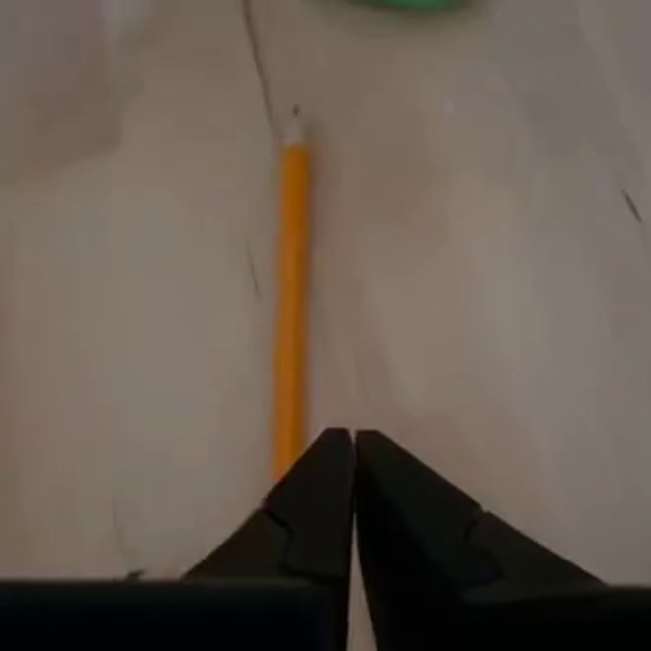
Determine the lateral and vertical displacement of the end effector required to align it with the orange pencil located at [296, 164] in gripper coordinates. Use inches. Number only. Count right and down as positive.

-0.5, -1.8

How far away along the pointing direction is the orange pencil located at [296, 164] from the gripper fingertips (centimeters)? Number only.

8.1

